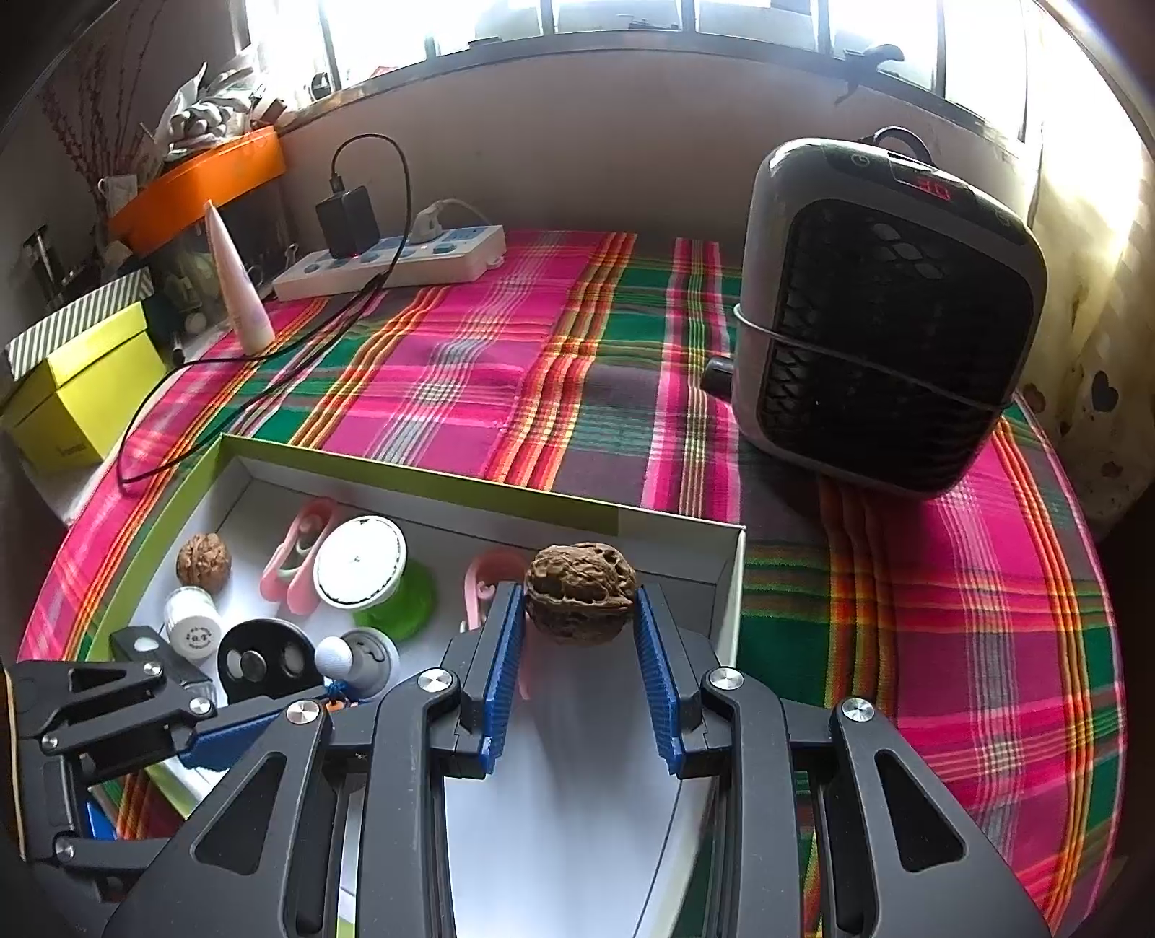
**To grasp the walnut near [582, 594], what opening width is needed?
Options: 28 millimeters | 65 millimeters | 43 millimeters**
28 millimeters

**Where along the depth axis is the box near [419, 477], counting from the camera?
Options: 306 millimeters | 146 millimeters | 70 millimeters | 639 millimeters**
146 millimeters

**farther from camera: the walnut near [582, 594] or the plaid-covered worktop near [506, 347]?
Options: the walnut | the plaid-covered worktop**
the plaid-covered worktop

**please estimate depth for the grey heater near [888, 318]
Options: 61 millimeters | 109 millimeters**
109 millimeters

